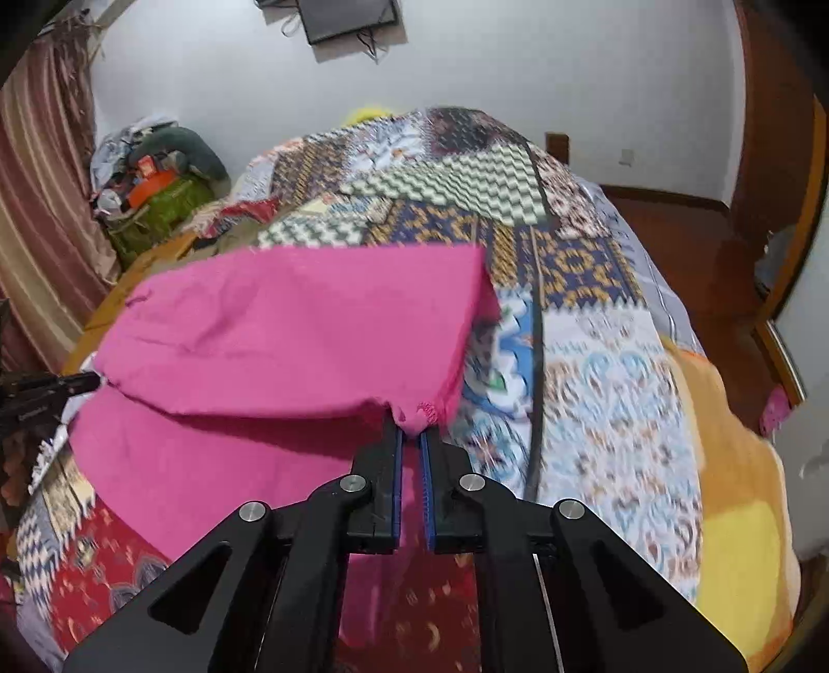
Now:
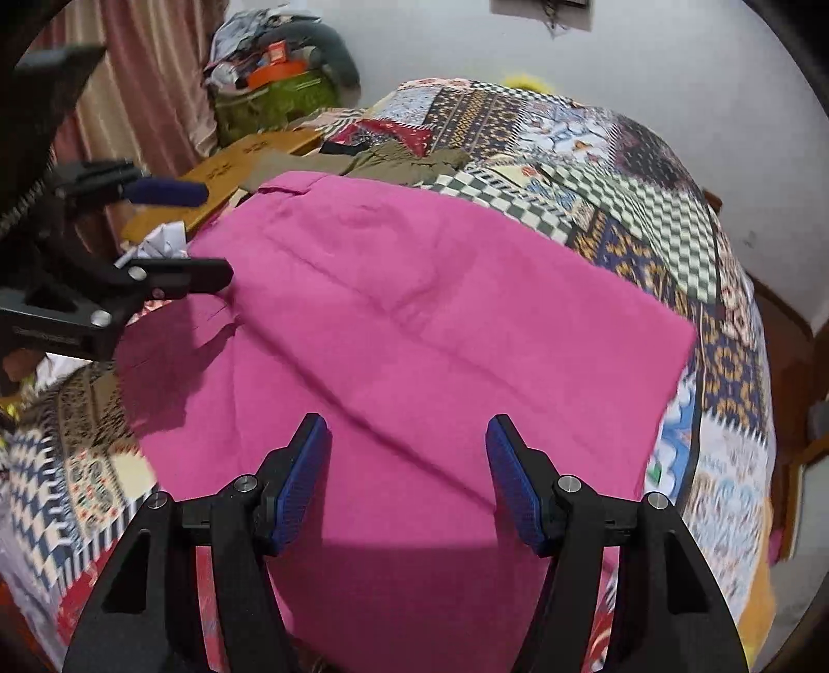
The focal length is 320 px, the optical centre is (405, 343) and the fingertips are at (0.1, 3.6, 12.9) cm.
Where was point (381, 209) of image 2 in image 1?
[191, 285]
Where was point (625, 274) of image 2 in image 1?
[427, 238]
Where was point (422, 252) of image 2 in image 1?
[213, 303]
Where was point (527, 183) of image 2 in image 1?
[327, 208]
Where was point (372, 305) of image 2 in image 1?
[185, 350]
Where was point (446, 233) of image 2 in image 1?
[233, 282]
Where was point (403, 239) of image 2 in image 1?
[203, 299]
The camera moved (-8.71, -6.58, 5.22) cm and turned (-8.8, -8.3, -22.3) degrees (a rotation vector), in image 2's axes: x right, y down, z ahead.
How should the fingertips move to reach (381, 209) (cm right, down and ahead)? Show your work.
In image 1: (191, 285)
Lens distortion: too large to triangulate
Estimated depth ~ 17.4 cm
Right of the camera ~ -1.4 cm
Down from the camera ~ -7.8 cm
From the fingertips = (right, down, depth) - fingertips = (-1.4, -7.8, 17.4) - (0.1, 3.6, 12.9) = (-1.5, -11.4, 4.5) cm
Between the fingers? no
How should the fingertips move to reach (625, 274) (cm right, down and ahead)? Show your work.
In image 1: (427, 238)
Lens distortion: too large to triangulate
Estimated depth ~ 23.7 cm
Right of the camera ~ 20.1 cm
Down from the camera ~ -6.3 cm
From the fingertips = (right, down, depth) - fingertips = (20.1, -6.3, 23.7) - (0.1, 3.6, 12.9) = (20.0, -9.9, 10.8) cm
Between the fingers? no
